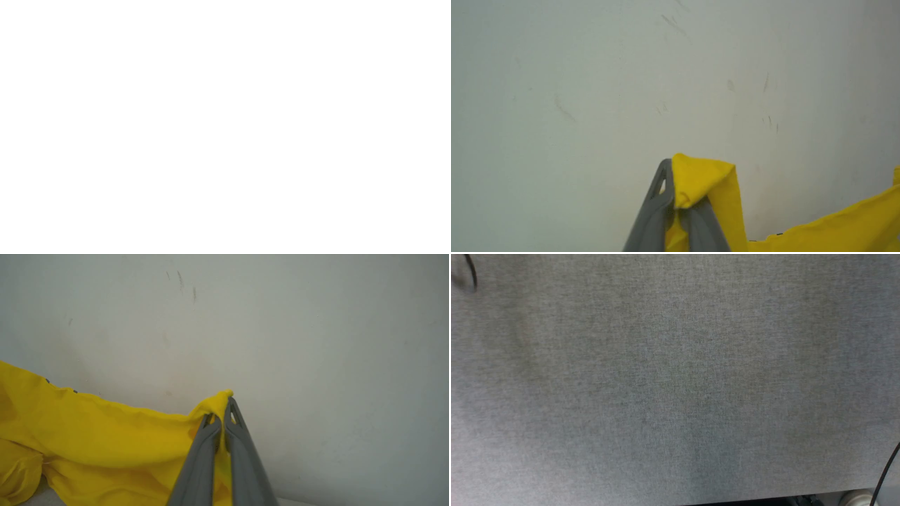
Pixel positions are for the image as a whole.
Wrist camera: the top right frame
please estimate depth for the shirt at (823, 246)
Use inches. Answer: Looks like 9.5 inches.
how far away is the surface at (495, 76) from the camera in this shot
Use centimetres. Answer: Approximately 19.7 centimetres.
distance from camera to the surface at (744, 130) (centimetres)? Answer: Roughly 30.3 centimetres.
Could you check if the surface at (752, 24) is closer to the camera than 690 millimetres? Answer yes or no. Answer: yes
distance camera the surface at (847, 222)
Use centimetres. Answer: I'd say 25.3 centimetres.
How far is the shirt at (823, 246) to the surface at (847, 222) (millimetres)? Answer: Around 46 millimetres.
